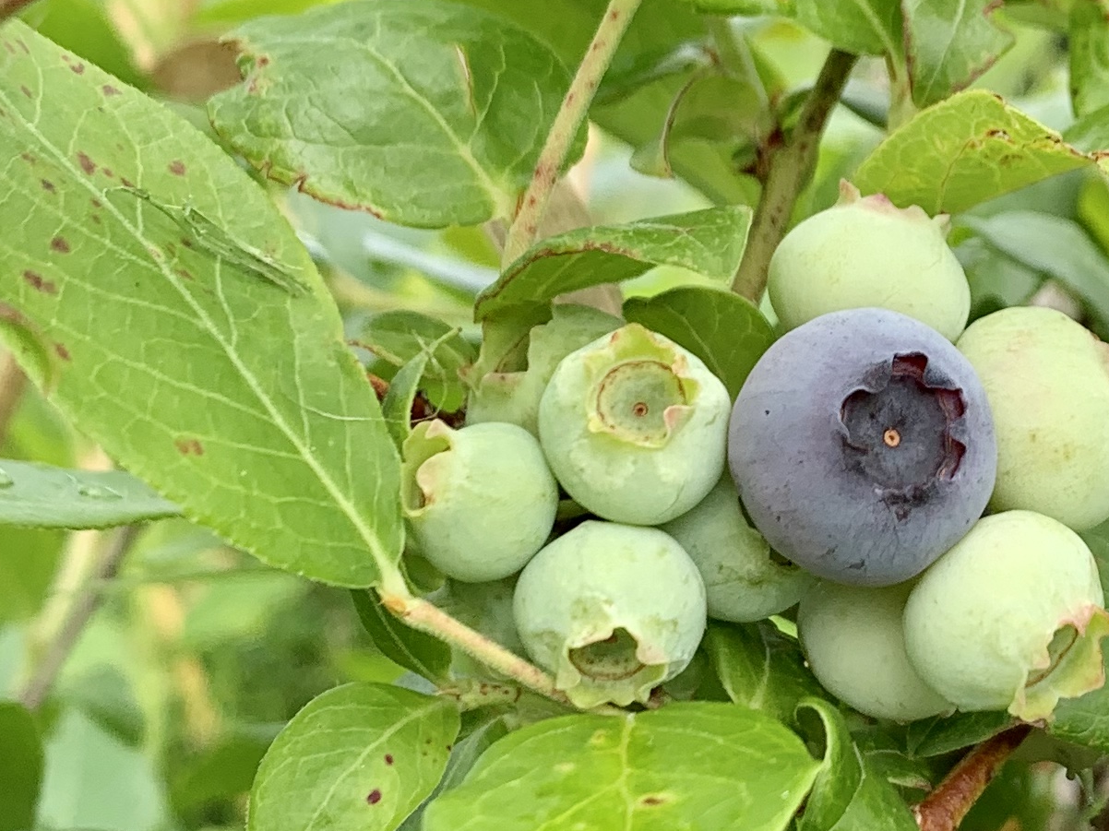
> What is the depth value of the fruit stem at <578, 99>? No need to be exact.
Roughly 7 inches.
> From the camera, how far is the ripe blue blueberry at <864, 445>? No need to be exact.
Roughly 7 inches.
